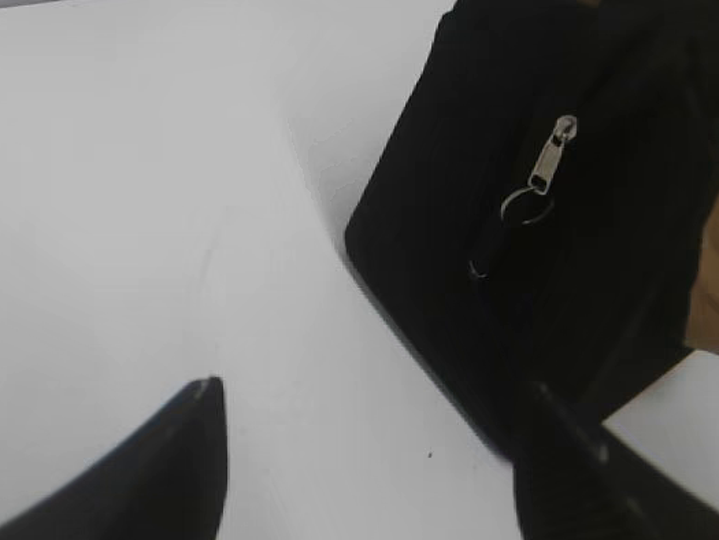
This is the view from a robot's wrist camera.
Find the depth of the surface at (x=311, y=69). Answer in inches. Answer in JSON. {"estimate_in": 15.6}
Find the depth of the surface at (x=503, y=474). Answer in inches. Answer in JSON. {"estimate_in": 11.0}
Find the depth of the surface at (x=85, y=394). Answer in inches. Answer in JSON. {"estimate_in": 10.8}
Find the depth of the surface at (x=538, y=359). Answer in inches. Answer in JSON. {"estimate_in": 9.7}
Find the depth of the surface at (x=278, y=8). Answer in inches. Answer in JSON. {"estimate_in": 16.6}
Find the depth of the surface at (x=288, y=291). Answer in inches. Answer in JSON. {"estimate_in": 12.3}
